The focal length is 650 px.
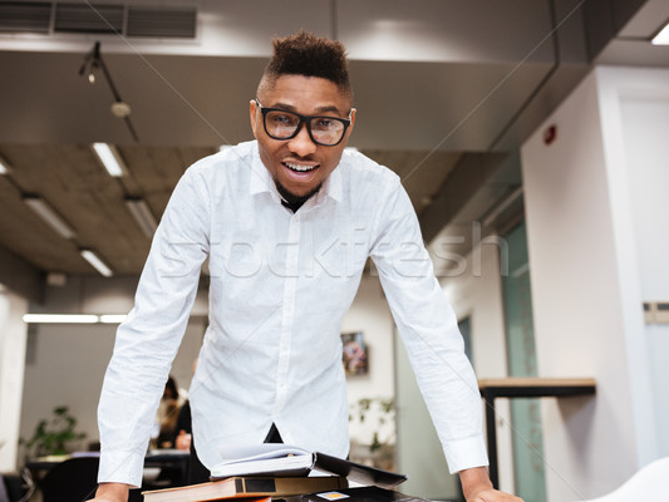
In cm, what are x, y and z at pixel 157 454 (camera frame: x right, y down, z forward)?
(-81, 93, 295)

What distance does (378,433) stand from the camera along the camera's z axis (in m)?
7.43

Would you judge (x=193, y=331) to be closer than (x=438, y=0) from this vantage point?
No

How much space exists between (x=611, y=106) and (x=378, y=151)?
1976mm

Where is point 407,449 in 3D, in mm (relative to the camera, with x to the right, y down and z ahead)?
(778, 2125, 6930)

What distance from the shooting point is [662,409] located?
8.92 feet

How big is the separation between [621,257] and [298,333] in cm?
212

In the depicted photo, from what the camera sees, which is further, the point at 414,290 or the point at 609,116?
the point at 609,116

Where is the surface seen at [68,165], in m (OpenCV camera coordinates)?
(-2.06, -0.67, 5.02)

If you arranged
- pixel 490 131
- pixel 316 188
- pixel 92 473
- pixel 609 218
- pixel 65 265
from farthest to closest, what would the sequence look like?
pixel 65 265
pixel 490 131
pixel 609 218
pixel 92 473
pixel 316 188

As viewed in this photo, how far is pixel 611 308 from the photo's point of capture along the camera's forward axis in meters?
2.81

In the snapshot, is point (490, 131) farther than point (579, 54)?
Yes

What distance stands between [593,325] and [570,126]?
993 millimetres

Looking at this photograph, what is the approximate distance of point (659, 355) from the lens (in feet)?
9.05

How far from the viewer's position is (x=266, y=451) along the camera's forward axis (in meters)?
0.86

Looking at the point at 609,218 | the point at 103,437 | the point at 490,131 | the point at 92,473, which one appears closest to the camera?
the point at 103,437

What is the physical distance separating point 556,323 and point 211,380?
268 cm

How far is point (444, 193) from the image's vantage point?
5.44 m

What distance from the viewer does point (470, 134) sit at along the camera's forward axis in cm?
372

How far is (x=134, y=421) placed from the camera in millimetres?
887

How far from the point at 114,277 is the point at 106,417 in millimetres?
7978

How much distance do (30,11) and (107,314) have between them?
611cm

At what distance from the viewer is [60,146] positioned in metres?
4.69
